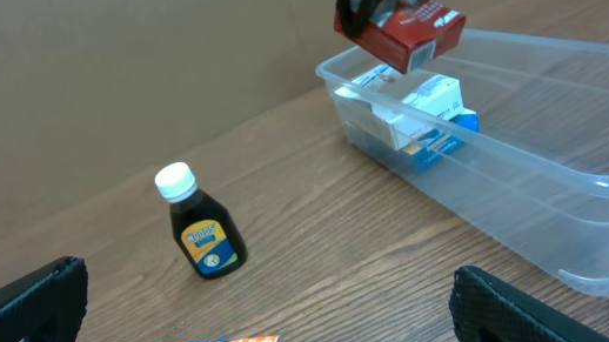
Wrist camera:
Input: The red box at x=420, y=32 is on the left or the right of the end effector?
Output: right
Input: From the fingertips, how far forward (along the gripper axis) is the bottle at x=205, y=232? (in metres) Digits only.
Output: 0.187
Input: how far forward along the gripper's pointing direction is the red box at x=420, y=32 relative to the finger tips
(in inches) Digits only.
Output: 9.6
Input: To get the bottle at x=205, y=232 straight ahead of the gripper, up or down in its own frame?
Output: down
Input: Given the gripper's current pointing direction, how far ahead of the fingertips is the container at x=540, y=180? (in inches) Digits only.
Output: 4.2
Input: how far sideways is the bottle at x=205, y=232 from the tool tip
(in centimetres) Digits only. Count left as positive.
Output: 5.3
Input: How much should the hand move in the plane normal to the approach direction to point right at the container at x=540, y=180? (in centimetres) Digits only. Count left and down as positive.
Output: -14.9, 3.6
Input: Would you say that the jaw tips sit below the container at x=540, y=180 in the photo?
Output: yes
